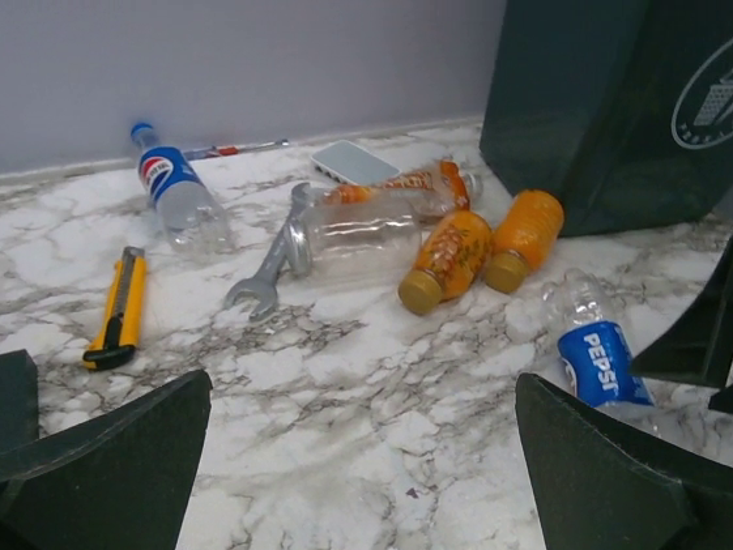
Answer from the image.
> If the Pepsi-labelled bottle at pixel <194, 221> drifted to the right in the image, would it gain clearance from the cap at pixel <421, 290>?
No.
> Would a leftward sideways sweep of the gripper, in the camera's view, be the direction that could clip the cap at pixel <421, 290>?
No.
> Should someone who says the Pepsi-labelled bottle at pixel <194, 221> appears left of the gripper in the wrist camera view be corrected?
No.
